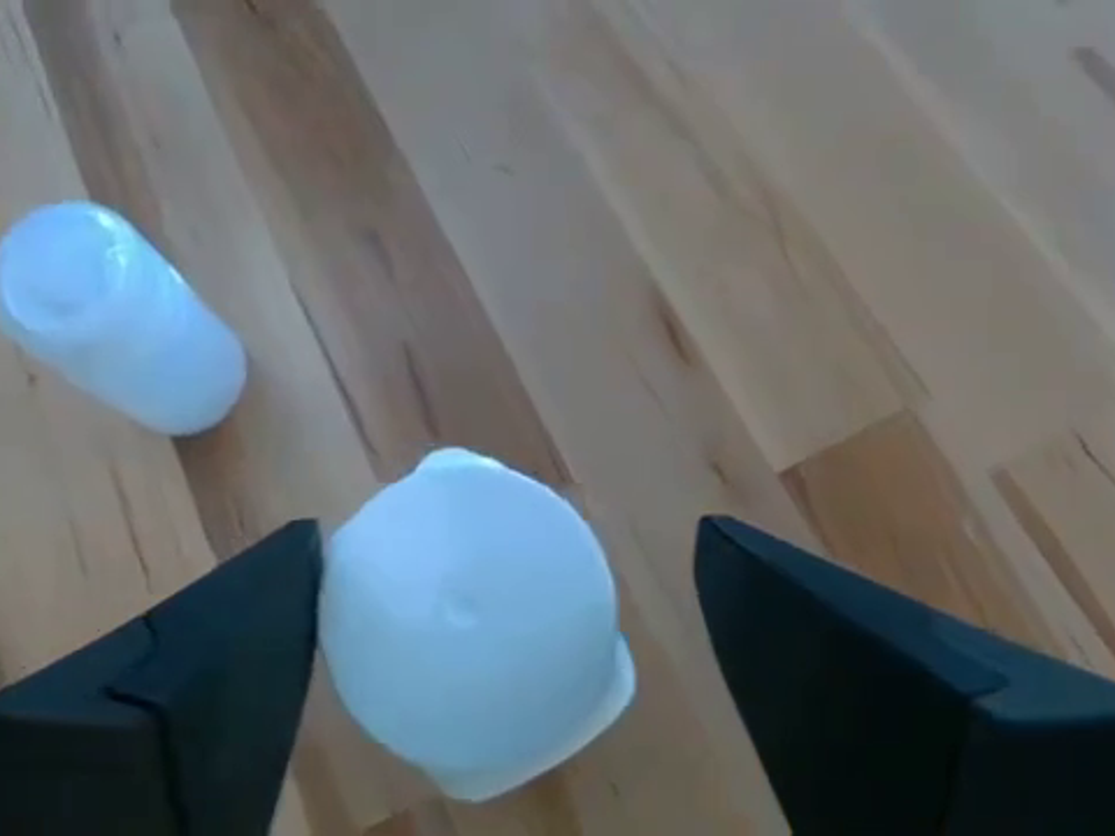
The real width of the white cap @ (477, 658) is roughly 0.039 m.
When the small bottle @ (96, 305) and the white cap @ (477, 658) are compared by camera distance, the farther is the small bottle.
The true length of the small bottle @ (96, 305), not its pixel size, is 0.065 m.
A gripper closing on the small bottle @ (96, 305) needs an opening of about 0.032 m.
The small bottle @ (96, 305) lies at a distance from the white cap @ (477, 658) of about 0.099 m.
